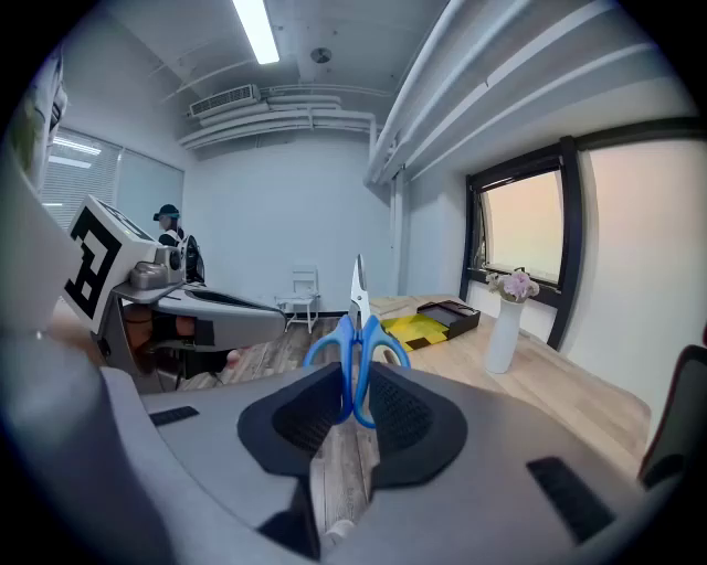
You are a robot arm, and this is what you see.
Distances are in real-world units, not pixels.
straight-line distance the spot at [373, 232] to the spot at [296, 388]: 2.41 m
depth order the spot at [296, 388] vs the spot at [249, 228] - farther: the spot at [249, 228]
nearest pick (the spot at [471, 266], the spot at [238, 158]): the spot at [471, 266]
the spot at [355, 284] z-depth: 0.15 m
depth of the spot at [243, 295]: 2.32 m
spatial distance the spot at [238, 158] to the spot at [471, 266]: 3.40 m
